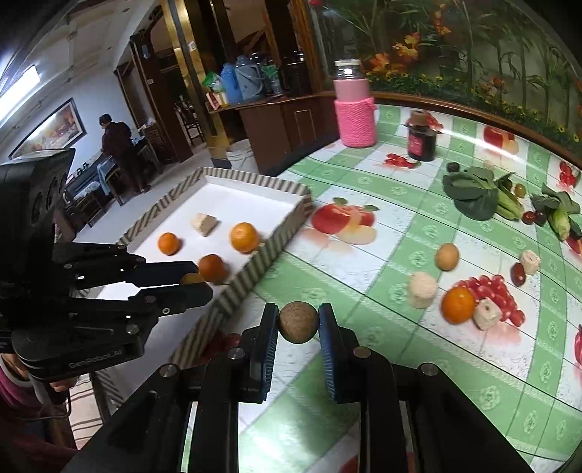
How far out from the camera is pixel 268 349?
0.077m

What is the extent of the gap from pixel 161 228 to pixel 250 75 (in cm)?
137.2

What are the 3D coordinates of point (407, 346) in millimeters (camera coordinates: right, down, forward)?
(95, 88, 150)

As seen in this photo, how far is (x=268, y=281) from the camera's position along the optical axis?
0.232 meters

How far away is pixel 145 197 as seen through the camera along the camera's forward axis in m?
2.636

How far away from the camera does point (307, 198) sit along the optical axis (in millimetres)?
273

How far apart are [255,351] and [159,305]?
0.081 meters

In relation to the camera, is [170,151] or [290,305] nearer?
[290,305]

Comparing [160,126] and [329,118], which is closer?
[329,118]

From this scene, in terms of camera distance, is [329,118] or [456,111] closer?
[456,111]

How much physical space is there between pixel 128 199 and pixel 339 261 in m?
3.738

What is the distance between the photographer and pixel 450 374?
120 millimetres

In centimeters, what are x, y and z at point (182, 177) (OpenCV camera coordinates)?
(-145.0, -81.0, 271.9)

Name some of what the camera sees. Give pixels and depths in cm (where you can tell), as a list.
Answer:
- person (119, 153): 228.5 cm
- red date (518, 273)
- tray (232, 190): 35.9 cm
- dark jar (421, 140): 32.6 cm
- tan round fruit (447, 257): 17.9 cm
- pink knit-covered jar (355, 108): 36.3 cm

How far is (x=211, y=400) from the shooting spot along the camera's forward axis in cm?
4.8

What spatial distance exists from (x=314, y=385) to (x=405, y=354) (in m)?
0.076

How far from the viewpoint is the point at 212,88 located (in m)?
1.521

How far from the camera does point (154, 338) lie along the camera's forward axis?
0.640 ft
